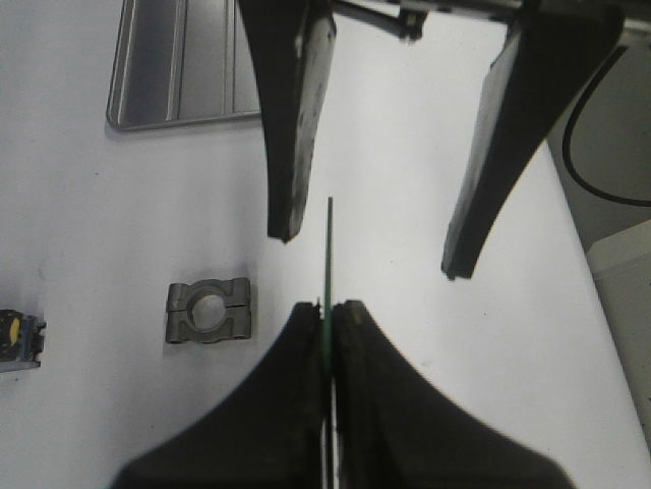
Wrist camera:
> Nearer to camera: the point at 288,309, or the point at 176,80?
the point at 288,309
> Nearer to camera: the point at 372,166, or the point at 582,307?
the point at 582,307
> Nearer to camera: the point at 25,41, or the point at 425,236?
the point at 425,236
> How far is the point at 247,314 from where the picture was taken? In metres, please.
0.31 metres
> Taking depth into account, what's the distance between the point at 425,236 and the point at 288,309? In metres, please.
0.10 metres
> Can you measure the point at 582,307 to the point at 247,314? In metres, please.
0.21 metres
